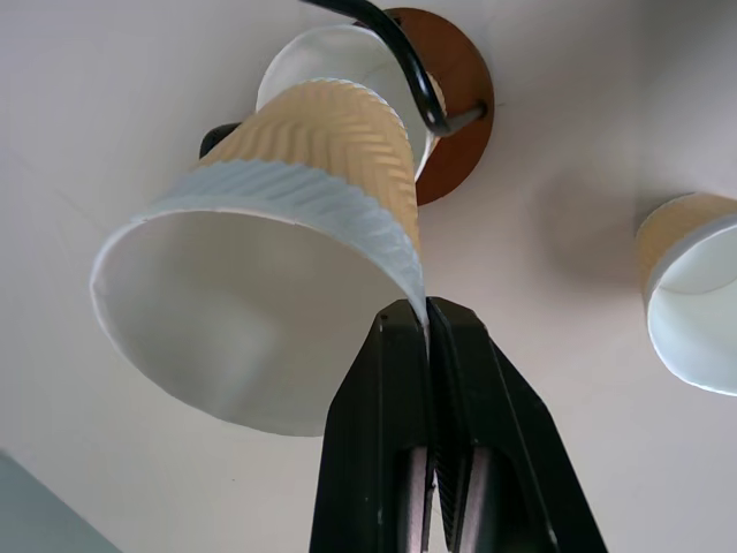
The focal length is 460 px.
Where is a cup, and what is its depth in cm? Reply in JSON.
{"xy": [686, 241], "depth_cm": 18.7}
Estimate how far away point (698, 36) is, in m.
0.207
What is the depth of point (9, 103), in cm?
35.0
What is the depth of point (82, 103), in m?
0.327
